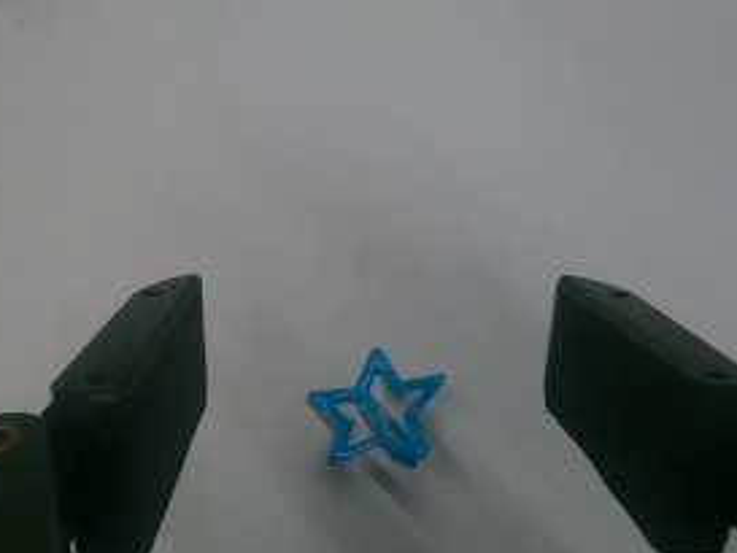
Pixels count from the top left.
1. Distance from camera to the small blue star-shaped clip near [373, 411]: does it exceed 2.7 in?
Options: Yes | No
Yes
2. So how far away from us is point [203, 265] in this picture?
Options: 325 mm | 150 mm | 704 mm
150 mm
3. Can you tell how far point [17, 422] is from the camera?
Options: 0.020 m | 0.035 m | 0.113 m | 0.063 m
0.063 m
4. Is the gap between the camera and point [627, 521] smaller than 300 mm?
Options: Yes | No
Yes
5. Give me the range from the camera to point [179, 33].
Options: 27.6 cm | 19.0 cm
19.0 cm
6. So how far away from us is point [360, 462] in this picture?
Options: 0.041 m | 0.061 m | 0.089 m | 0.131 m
0.131 m
